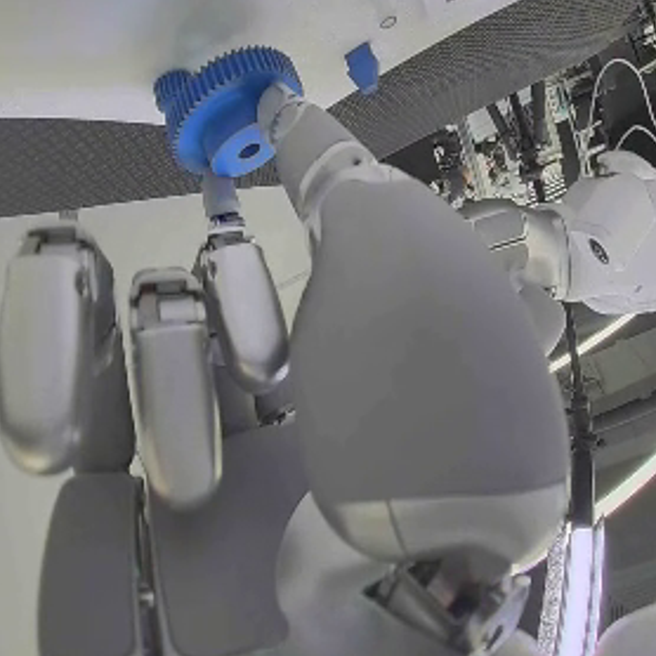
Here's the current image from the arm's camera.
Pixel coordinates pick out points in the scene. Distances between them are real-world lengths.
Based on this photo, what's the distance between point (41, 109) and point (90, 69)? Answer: Approximately 4 cm
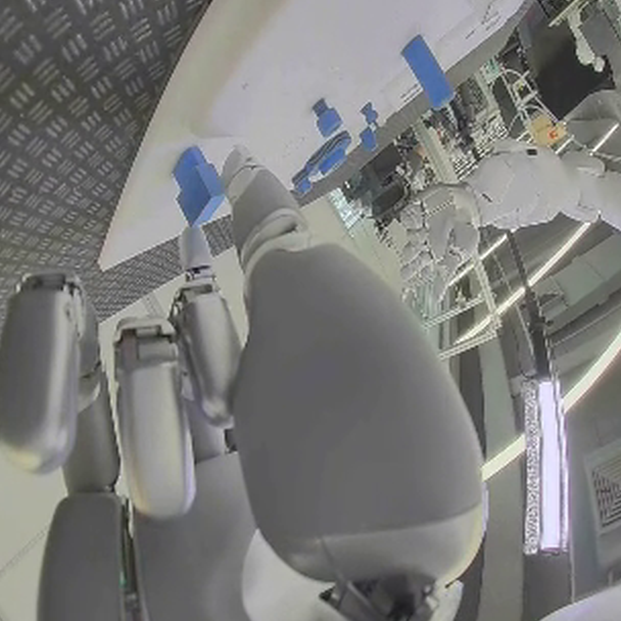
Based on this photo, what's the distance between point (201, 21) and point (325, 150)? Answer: Approximately 23 cm
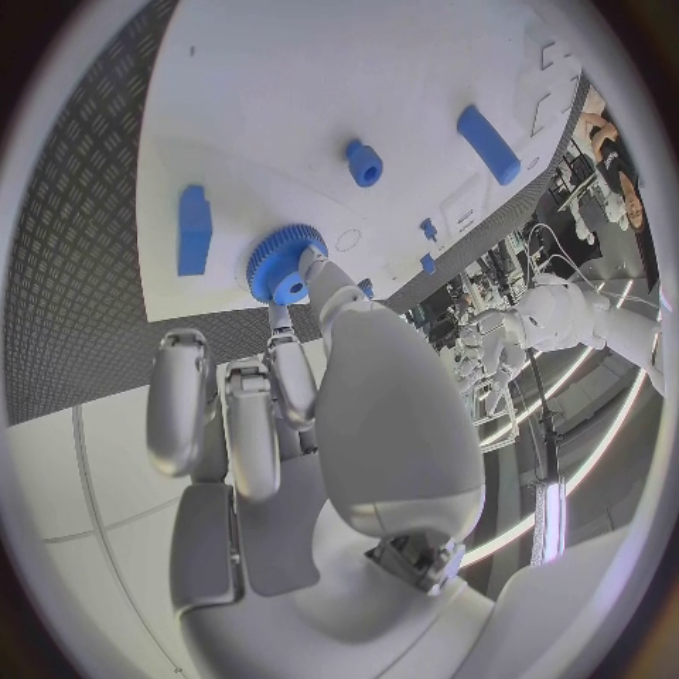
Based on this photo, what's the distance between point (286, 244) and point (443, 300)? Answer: Approximately 193 cm
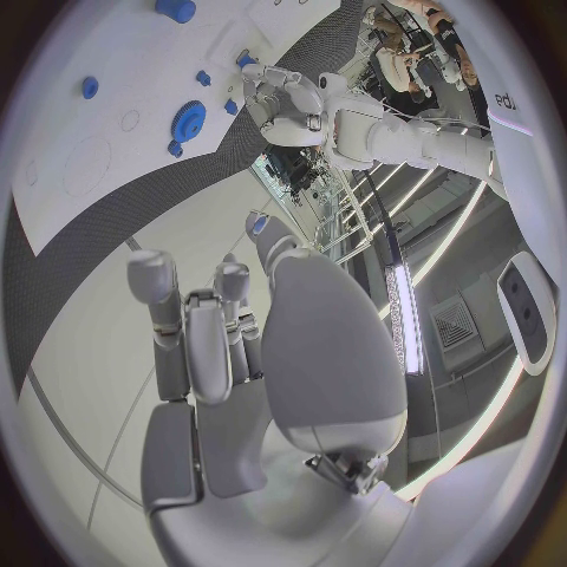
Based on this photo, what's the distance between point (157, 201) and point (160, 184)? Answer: Approximately 5 cm
